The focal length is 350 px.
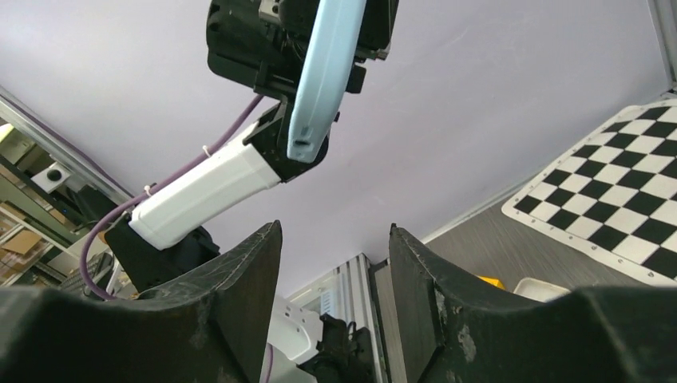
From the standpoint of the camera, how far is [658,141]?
55.8 cm

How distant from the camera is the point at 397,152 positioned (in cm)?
71.7

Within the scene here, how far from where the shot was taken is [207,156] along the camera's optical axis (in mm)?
354

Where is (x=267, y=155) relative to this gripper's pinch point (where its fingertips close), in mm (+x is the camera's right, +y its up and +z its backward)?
(-64, 51, -168)

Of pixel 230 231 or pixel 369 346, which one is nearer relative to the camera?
pixel 369 346

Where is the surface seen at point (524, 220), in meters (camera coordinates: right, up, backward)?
(0.330, -0.050, -0.614)

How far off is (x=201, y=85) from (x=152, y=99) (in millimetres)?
100

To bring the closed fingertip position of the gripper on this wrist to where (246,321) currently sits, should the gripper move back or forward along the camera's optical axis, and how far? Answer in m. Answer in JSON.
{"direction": "back", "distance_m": 0.058}

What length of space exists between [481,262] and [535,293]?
0.376 feet

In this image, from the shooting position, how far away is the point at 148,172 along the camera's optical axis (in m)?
0.717

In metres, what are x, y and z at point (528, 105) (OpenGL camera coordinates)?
(0.370, 0.172, -0.677)

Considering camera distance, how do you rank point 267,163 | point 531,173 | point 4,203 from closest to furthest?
point 267,163, point 531,173, point 4,203

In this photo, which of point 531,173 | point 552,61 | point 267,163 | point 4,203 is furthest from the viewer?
point 4,203

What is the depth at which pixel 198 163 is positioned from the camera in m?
0.355

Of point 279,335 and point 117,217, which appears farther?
point 279,335

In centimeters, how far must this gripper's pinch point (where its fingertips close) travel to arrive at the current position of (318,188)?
60.6

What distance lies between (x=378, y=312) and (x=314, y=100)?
2.134 feet

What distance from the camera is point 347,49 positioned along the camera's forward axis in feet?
0.335

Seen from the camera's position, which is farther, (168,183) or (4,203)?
(4,203)

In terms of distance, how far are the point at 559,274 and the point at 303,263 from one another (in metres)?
0.547

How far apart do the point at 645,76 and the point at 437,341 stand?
84.9 centimetres

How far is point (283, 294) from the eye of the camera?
911 mm

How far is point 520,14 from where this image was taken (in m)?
0.592

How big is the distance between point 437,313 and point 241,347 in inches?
1.97

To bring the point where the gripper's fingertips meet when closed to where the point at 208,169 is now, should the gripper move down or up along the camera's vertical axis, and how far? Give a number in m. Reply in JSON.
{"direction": "up", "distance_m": 0.039}

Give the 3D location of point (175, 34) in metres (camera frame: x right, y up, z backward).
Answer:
(-0.285, 0.273, -0.591)

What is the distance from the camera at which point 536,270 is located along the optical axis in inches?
21.08
